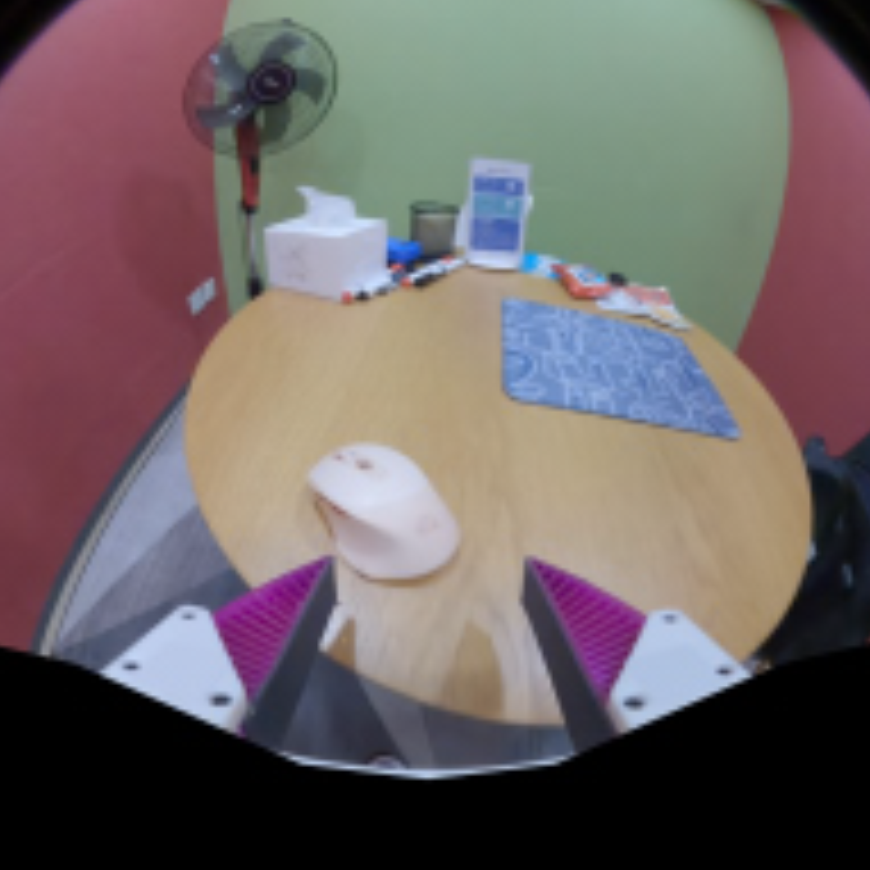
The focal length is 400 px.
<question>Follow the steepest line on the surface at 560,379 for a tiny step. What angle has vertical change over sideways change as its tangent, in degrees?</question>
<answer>1</answer>
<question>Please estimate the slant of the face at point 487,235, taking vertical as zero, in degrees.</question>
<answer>5</answer>
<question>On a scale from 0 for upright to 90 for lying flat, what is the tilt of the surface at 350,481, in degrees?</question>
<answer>78</answer>
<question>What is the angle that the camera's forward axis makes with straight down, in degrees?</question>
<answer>48</answer>
